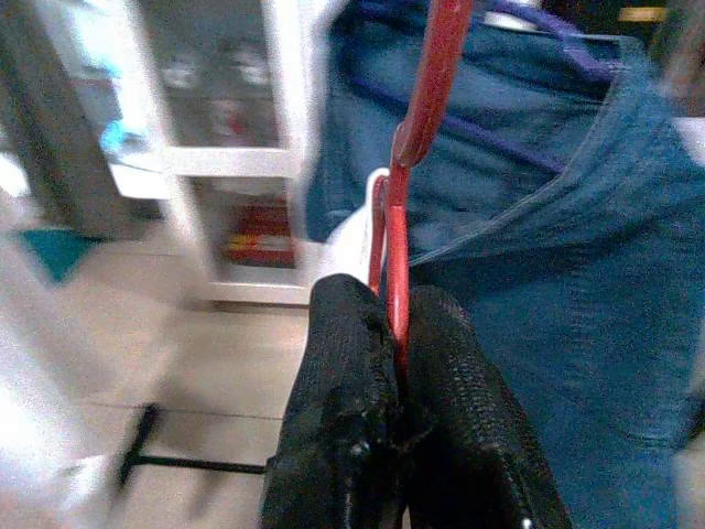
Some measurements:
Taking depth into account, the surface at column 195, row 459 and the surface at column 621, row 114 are 93.3 centimetres apart.
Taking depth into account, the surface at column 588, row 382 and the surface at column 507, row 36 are 23.2 centimetres apart.
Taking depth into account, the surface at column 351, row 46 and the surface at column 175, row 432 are 87.7 centimetres apart.
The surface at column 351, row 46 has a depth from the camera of 32.6 centimetres.
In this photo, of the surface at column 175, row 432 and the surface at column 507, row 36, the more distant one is the surface at column 175, row 432.
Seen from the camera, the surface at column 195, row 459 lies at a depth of 88.9 centimetres.
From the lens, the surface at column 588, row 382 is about 30.3 centimetres away.
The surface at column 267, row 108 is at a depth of 86.5 centimetres.
